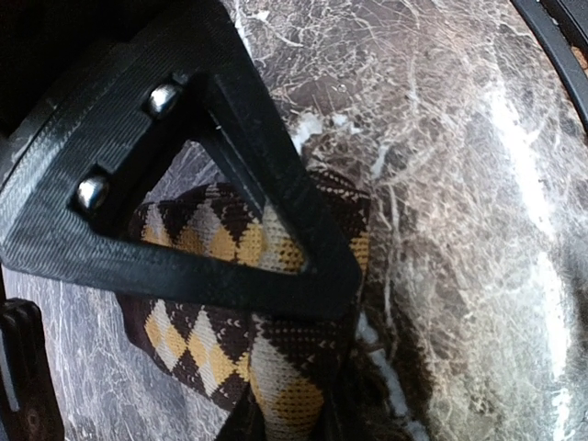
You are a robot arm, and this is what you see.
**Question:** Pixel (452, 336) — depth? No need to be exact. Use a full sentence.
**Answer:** Seen from the camera, pixel (452, 336) lies at a depth of 8 centimeters.

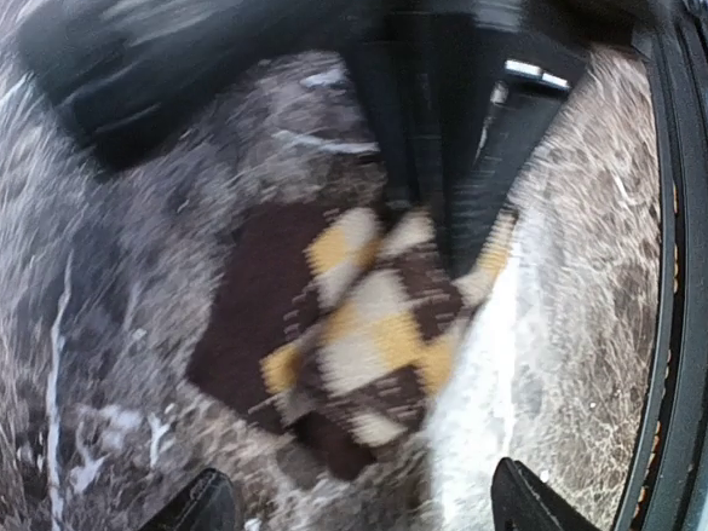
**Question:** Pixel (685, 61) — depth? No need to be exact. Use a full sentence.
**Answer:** Seen from the camera, pixel (685, 61) lies at a depth of 20 centimeters.

